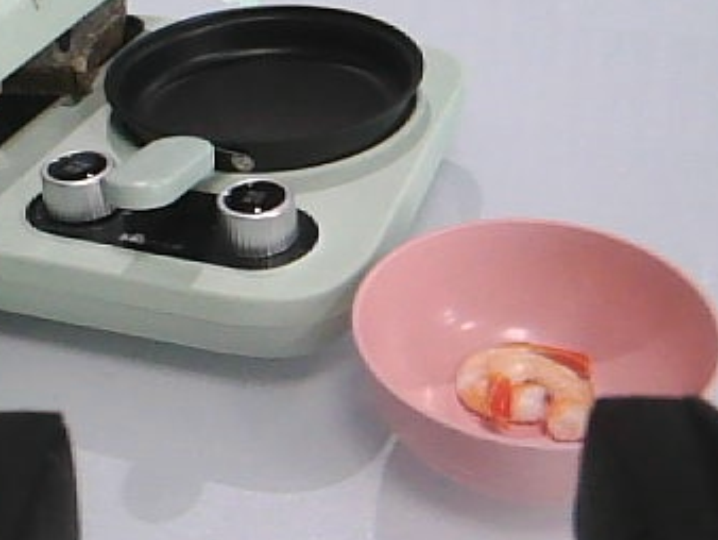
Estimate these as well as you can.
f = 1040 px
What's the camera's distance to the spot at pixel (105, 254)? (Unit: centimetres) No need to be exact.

About 43 centimetres.

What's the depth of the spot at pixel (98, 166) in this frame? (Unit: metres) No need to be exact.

About 0.45 metres.

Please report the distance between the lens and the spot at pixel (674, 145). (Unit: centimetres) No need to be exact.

About 62 centimetres.

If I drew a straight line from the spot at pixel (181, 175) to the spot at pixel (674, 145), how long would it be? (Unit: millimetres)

About 327 millimetres.

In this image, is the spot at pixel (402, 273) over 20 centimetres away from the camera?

Yep.

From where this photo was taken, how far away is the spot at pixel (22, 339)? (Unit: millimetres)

About 479 millimetres.

